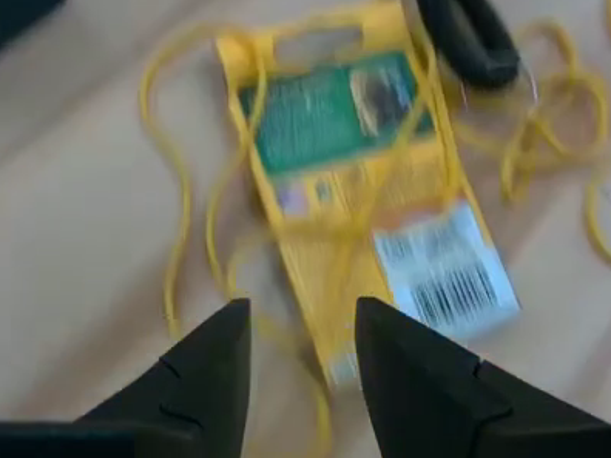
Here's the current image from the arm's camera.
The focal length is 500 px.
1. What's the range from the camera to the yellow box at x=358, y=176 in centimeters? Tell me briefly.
16.2cm, roughly.
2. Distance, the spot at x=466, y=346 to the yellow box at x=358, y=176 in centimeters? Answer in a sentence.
My estimate is 7.0cm.
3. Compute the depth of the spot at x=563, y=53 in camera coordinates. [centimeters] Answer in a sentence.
It's 20.6cm away.
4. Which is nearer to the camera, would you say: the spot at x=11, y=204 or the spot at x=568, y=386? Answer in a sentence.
The spot at x=11, y=204 is in front.
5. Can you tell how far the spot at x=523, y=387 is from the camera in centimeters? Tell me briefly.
7.0cm.
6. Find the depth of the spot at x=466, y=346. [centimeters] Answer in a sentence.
Its depth is about 17.6cm.
